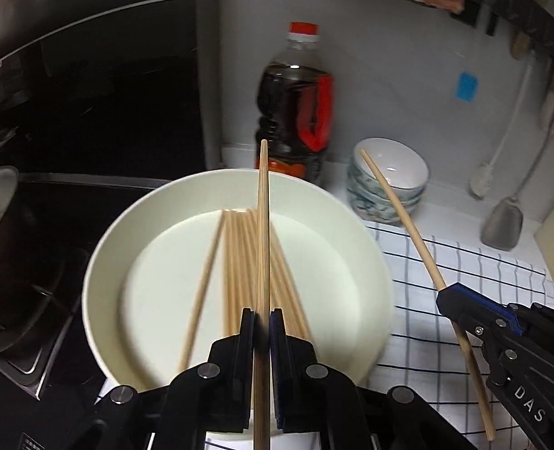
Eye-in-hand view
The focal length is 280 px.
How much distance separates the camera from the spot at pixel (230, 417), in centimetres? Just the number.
6.1
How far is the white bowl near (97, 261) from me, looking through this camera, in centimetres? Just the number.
22.9
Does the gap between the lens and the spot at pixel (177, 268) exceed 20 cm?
yes
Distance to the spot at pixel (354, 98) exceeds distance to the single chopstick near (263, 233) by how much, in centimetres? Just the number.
23.5
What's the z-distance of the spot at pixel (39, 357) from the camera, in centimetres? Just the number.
20.5
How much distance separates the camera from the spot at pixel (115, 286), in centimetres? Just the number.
25.6
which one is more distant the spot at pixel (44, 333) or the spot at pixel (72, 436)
spot at pixel (44, 333)
